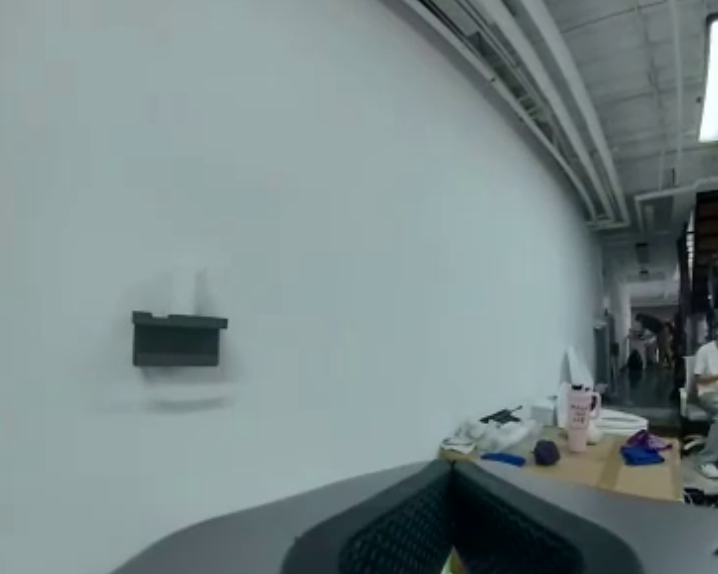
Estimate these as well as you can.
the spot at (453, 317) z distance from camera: 1.05 meters.
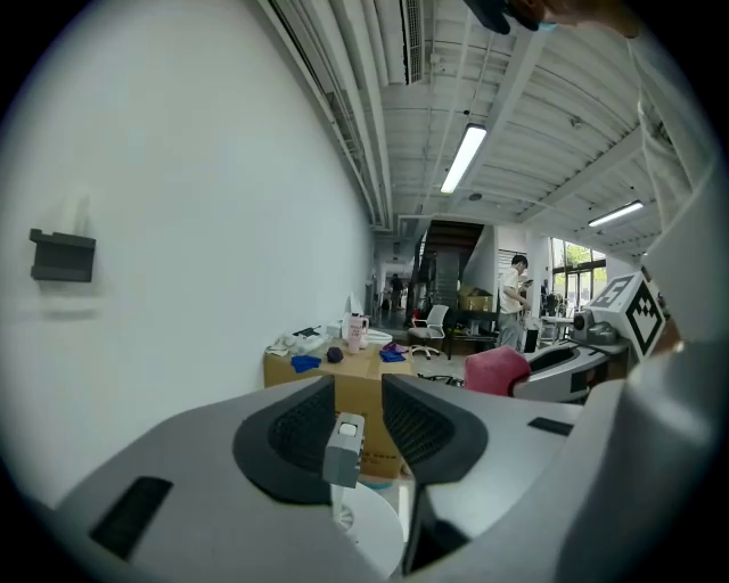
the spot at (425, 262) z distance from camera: 3.98 meters.
